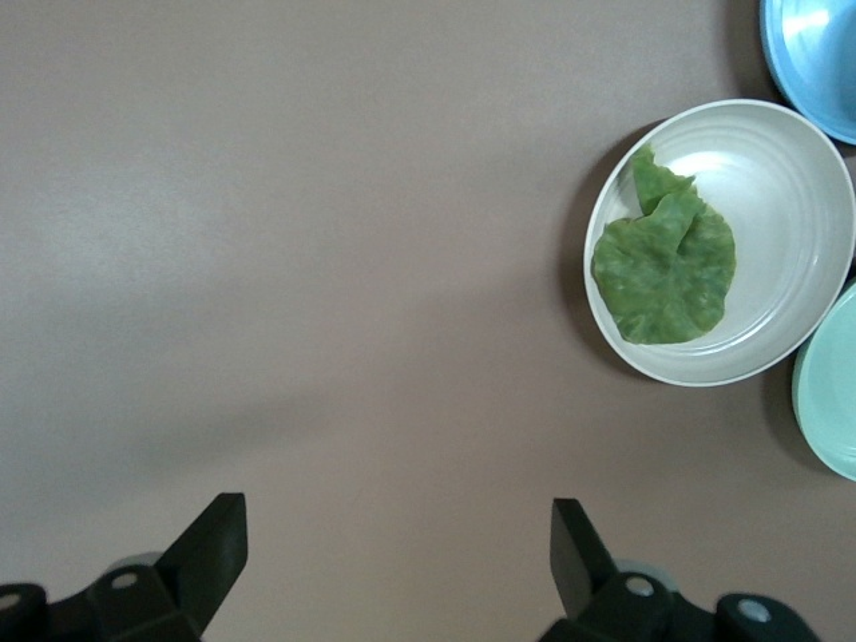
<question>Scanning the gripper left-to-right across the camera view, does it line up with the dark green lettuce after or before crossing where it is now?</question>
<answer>after</answer>
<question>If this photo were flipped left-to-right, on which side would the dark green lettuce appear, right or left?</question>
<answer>left</answer>
